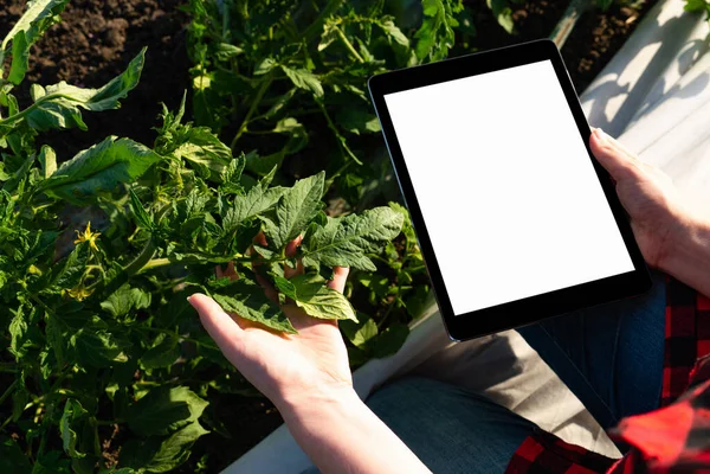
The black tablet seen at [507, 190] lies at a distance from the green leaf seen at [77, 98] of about 37.7 centimetres.
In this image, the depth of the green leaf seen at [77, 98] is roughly 84.3 centimetres.
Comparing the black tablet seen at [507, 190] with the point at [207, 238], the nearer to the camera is the point at [207, 238].
